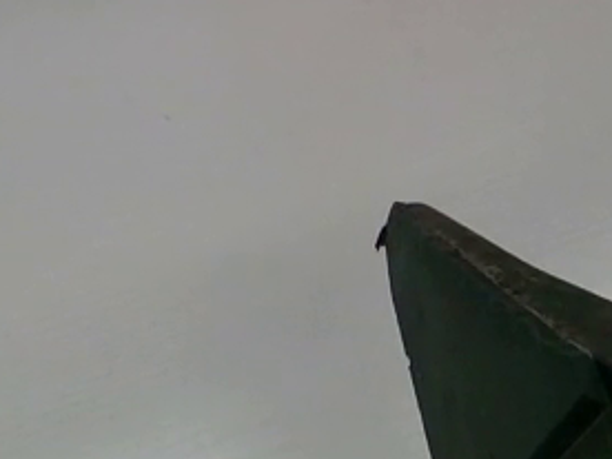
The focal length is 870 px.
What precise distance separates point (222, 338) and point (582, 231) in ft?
0.542

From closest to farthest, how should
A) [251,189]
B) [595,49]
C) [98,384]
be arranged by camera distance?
[98,384] < [251,189] < [595,49]

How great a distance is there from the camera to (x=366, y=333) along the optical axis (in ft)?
1.261

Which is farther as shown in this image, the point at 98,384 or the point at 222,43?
the point at 222,43

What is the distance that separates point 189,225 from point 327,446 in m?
0.114

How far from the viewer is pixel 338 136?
0.425 meters

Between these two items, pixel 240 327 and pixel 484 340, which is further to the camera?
pixel 240 327

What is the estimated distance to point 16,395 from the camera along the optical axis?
369mm

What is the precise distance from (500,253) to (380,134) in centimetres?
31.3

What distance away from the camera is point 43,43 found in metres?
0.448

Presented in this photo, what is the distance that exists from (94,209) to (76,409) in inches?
3.68

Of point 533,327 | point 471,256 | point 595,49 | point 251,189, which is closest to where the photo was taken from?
point 533,327

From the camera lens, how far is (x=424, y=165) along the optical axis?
0.419m

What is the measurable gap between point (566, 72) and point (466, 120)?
5.8 centimetres

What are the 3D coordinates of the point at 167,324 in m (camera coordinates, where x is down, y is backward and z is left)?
(0.042, -0.384, 0.061)

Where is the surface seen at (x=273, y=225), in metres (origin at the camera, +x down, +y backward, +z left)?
(-0.002, -0.404, 0.016)

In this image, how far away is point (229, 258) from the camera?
0.397m

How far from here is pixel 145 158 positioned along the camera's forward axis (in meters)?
0.418

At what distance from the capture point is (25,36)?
17.71 inches

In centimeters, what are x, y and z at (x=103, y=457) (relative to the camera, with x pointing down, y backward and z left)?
(9.3, -36.0, 8.4)

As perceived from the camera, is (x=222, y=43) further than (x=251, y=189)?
Yes

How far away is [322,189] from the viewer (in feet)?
1.354

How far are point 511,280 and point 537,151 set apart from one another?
0.327 m
